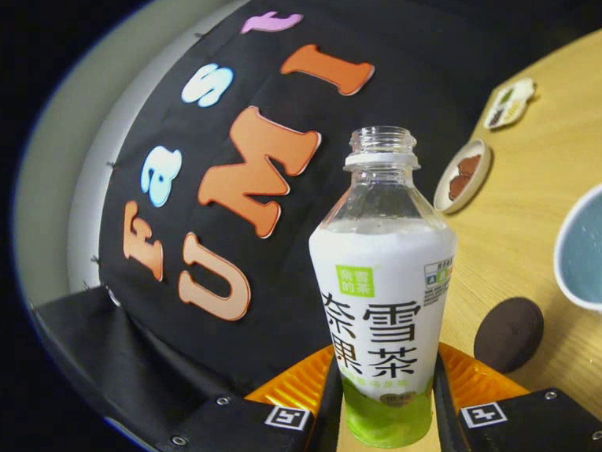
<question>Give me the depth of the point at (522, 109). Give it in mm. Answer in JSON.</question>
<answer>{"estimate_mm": 309}</answer>
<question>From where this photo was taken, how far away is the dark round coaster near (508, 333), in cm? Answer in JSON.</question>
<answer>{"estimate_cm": 14.8}</answer>
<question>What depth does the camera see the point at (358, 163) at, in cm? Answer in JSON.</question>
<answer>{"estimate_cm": 8.9}</answer>
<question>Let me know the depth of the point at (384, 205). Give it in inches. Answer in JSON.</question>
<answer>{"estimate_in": 3.3}</answer>
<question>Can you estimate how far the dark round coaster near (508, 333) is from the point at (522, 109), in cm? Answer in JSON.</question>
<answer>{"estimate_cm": 47.2}</answer>
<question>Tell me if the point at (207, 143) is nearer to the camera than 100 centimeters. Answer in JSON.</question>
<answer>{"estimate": true}</answer>
